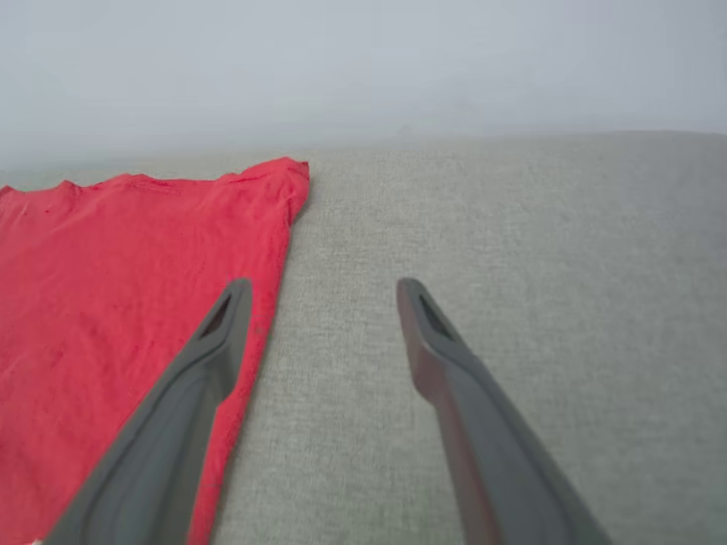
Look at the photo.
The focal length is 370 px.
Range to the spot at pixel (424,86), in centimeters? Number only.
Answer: 46.1
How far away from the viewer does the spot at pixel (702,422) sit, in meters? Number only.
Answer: 0.182
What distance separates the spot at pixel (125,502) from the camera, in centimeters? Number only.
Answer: 4.9
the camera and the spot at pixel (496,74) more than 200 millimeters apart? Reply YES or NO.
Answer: YES
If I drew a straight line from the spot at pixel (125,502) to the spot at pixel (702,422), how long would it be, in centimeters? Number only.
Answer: 23.6
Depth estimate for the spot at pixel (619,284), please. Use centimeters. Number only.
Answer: 22.8
